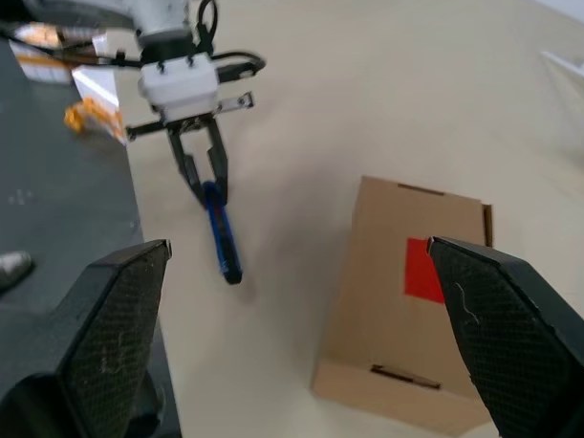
Prompt: Report the depth value at point [337, 355]. Measure in cm.
Response: About 19.2 cm.

Prompt: Report the depth value at point [120, 285]. Measure in cm.
Response: About 7.1 cm.

Prompt: Report the depth value at point [221, 292]. Measure in cm.
Response: About 27.6 cm.

